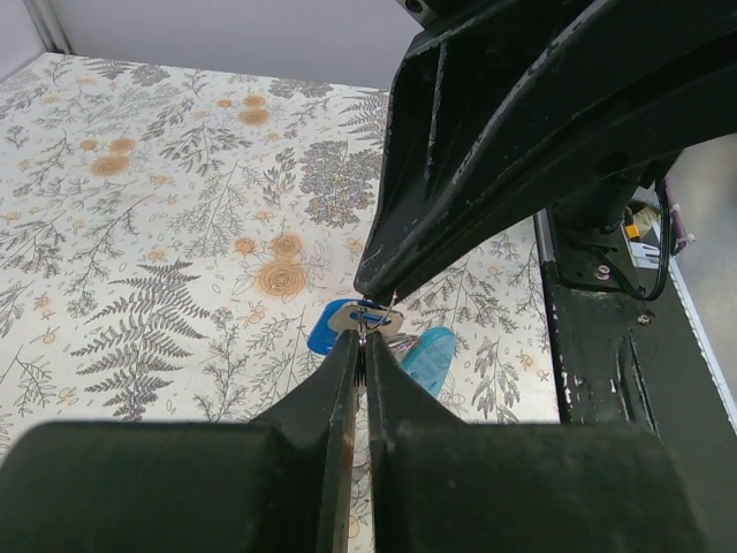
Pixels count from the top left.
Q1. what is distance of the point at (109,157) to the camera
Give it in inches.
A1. 19.9in.

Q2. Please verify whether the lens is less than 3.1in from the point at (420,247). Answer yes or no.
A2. No.

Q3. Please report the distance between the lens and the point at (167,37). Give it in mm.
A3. 681mm.

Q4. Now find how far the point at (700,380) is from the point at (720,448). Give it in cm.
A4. 5.4cm.

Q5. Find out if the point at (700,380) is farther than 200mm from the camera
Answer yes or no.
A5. Yes.

